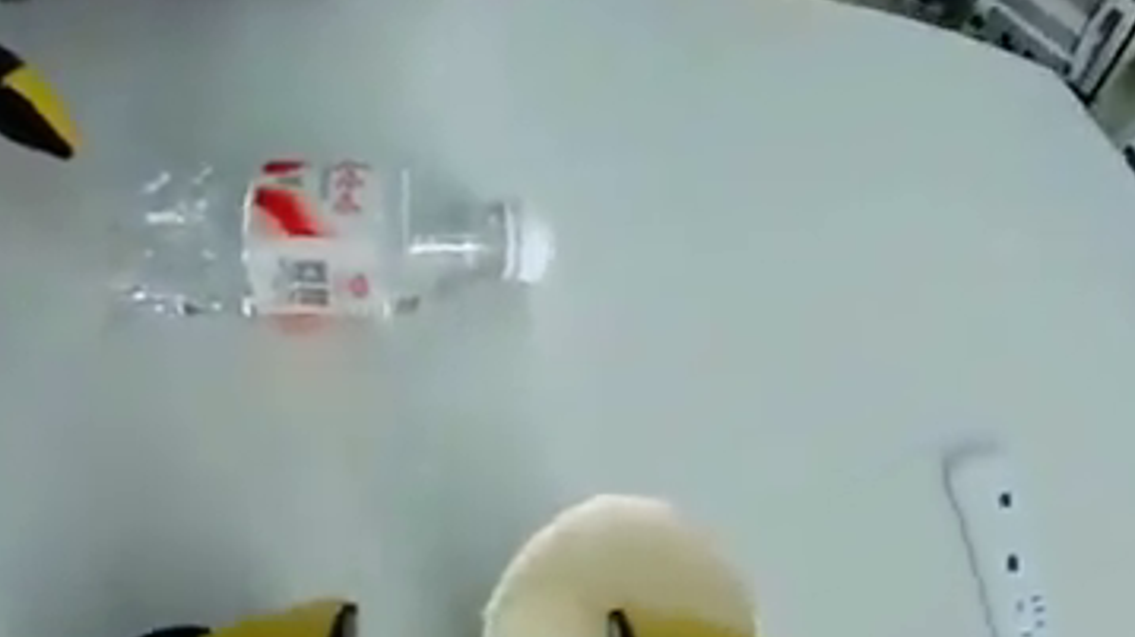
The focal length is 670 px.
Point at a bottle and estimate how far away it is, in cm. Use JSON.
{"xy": [293, 239], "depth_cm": 23.1}
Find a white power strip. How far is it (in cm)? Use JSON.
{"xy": [984, 483], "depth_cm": 25.2}
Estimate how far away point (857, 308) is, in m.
0.306
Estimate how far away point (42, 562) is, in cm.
20.0
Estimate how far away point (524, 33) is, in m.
0.412
